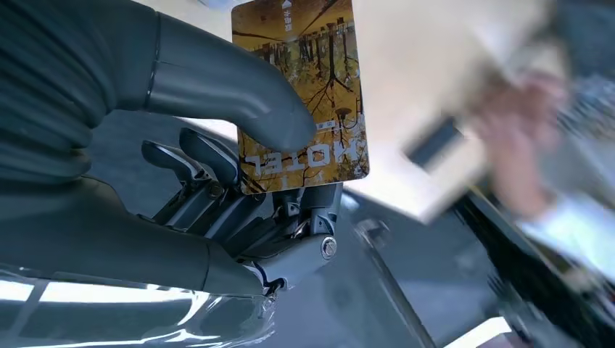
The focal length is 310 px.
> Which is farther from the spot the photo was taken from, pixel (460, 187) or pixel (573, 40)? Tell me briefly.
Farther: pixel (460, 187)
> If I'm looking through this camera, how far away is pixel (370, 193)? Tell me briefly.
Estimated at 18 inches.
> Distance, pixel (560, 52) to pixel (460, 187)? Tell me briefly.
Somewhere around 9 inches.
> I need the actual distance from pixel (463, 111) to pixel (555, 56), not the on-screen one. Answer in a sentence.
I'd say 5 inches.
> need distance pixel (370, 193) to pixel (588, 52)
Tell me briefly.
Around 13 inches, point to point.
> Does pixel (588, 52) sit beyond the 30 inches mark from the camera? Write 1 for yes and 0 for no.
0
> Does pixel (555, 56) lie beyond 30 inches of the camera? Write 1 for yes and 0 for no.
0
